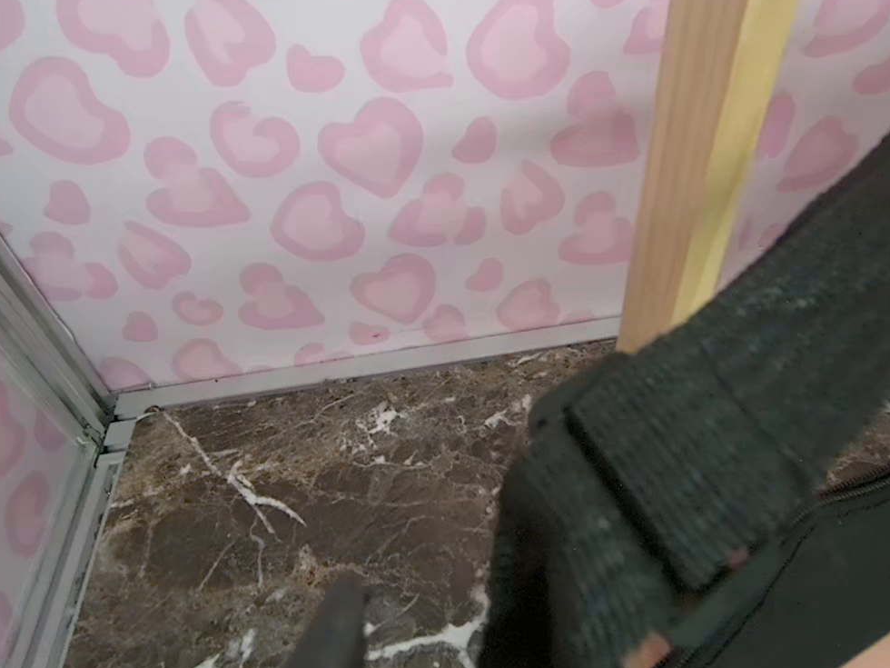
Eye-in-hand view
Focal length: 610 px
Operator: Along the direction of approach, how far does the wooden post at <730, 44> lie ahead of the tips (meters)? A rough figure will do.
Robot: Something like 0.07 meters.
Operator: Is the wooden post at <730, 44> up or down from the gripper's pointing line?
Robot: You'd move up.
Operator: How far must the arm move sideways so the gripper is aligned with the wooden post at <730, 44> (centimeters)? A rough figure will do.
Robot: Roughly 6 centimeters right.
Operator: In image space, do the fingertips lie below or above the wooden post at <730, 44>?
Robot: The fingertips appear below the wooden post at <730, 44> in the 2D image.
